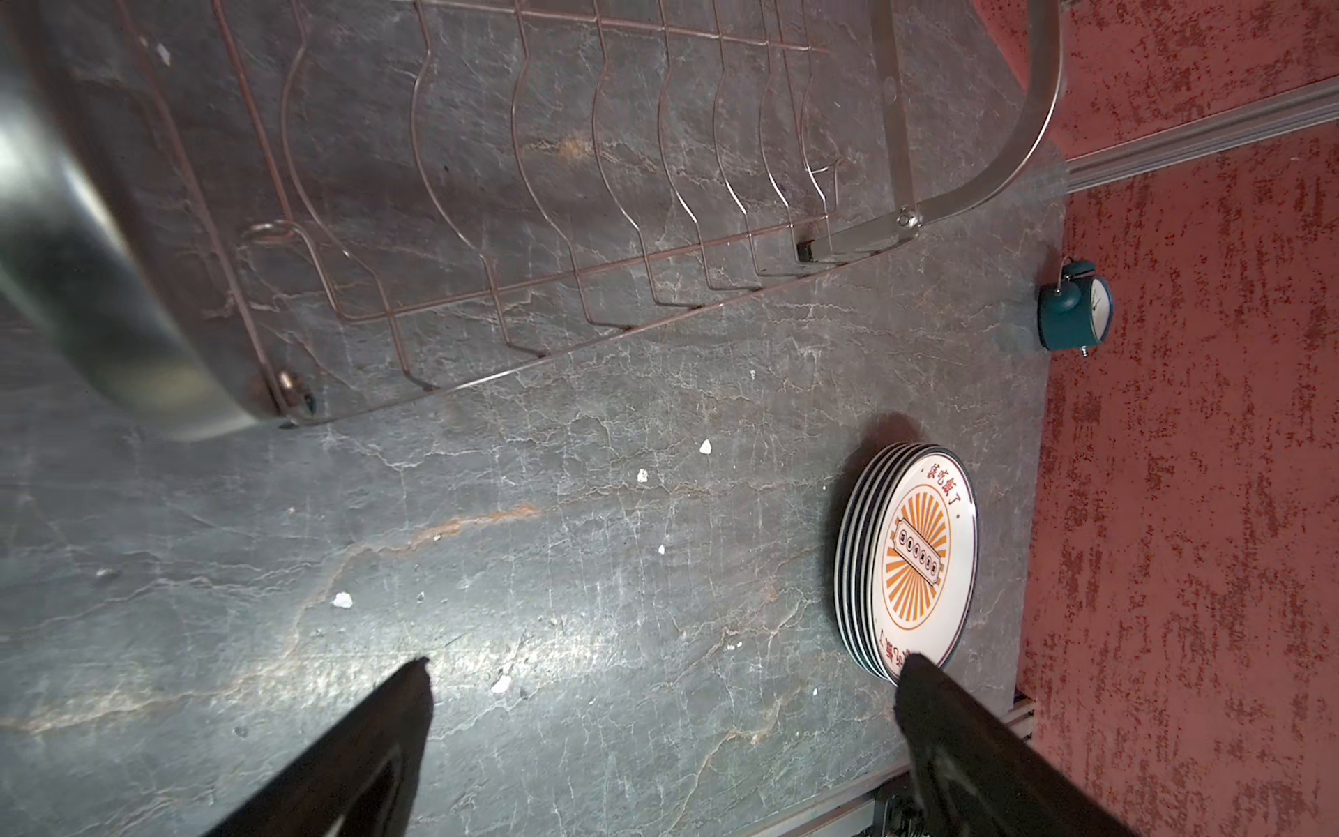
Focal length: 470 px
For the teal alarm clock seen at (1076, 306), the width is 10 cm.
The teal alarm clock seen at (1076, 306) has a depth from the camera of 58 cm.
